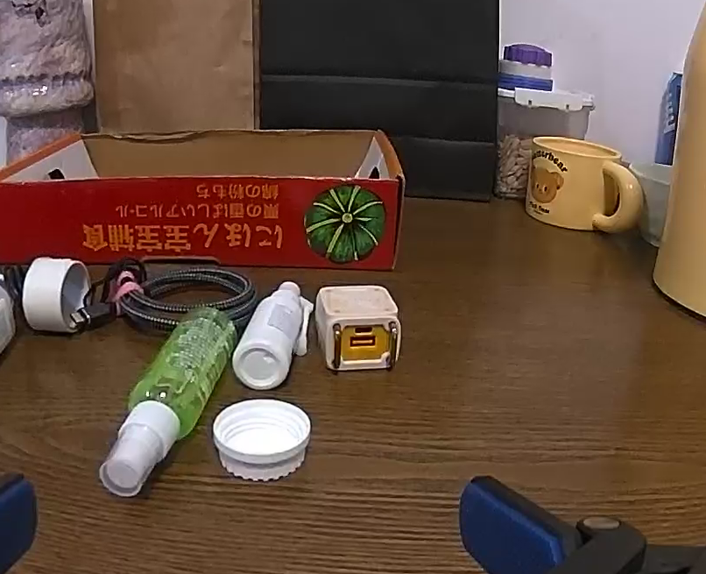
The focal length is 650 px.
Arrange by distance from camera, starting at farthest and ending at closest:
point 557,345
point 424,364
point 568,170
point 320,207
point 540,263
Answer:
1. point 568,170
2. point 540,263
3. point 320,207
4. point 557,345
5. point 424,364

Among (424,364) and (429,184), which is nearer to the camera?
(424,364)

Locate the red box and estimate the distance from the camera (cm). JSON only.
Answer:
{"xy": [191, 225], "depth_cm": 47.7}

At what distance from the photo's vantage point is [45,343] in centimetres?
36.2

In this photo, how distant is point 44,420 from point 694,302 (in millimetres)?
444

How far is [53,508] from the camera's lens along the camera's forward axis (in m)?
0.234

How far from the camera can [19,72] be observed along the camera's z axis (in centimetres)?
66.4

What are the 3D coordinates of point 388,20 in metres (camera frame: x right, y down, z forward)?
(0.045, -0.282, 0.653)

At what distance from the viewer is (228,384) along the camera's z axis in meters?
0.333

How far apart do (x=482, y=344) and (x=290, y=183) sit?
180 millimetres

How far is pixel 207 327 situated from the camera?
0.328 meters

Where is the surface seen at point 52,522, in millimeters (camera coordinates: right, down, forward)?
(-118, 94, 226)

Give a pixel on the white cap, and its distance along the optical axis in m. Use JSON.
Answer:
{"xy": [260, 439], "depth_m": 0.266}

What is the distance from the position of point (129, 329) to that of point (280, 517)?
189mm

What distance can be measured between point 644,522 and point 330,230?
0.309 meters

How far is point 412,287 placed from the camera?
470 mm

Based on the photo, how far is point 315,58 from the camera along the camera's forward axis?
67.0cm

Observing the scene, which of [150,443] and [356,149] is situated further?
[356,149]

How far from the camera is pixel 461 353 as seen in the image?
38.2 cm
